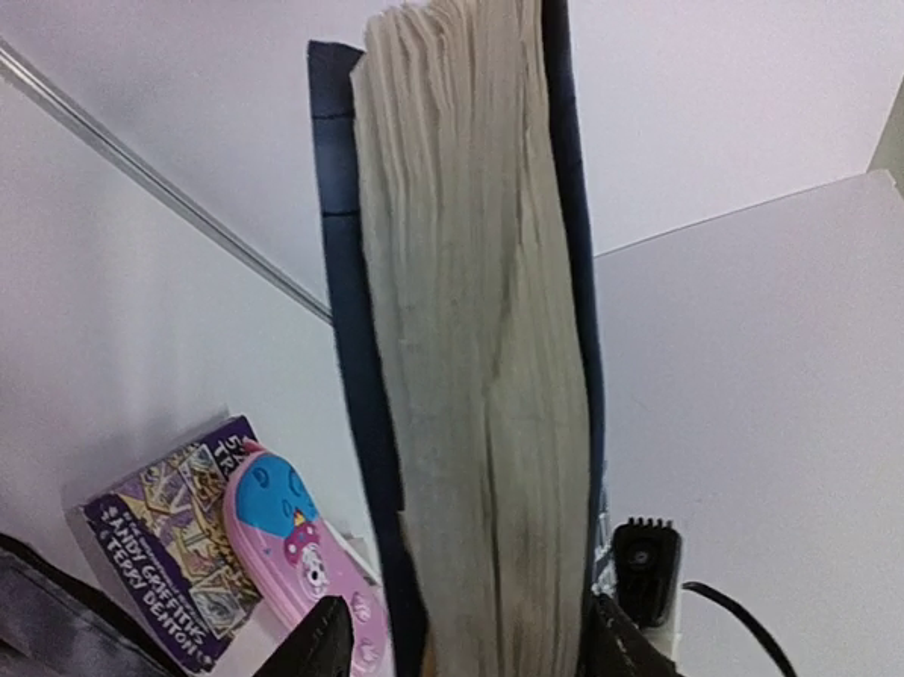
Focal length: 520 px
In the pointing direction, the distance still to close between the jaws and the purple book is 13.9 centimeters.
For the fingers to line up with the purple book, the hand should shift 20.3 centimeters to the left.
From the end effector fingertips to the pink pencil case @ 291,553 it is 30.2 centimeters.
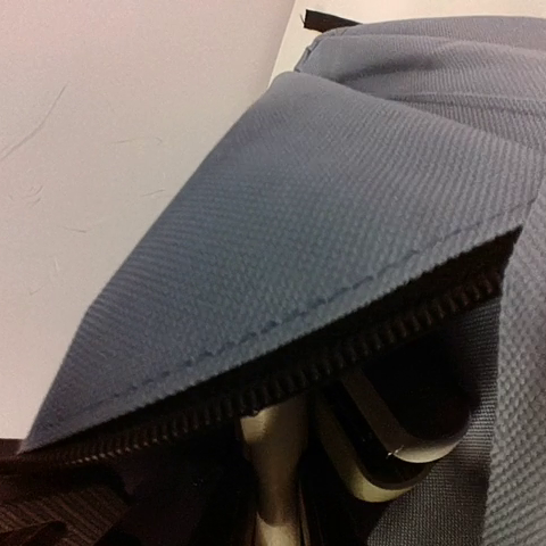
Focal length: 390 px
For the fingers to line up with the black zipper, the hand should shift 2.5 centimeters to the right.
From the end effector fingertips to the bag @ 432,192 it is 7.6 centimeters.
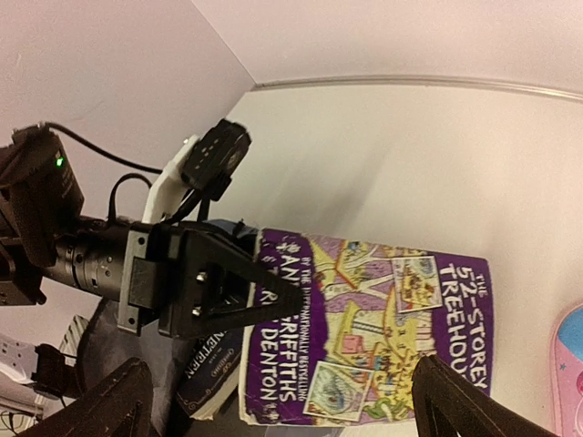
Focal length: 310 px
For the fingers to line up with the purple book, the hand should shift 2.9 centimeters to the right.
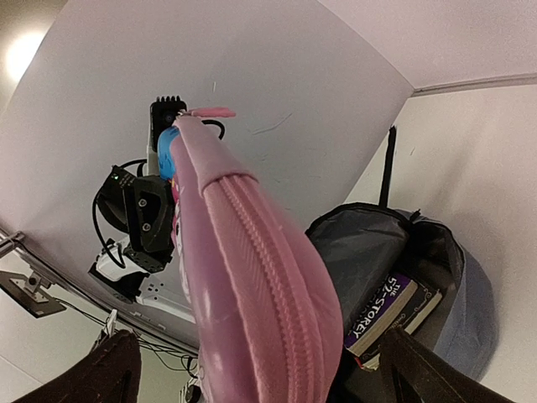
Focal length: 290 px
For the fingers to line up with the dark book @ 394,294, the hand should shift 18.4 centimeters to the right.
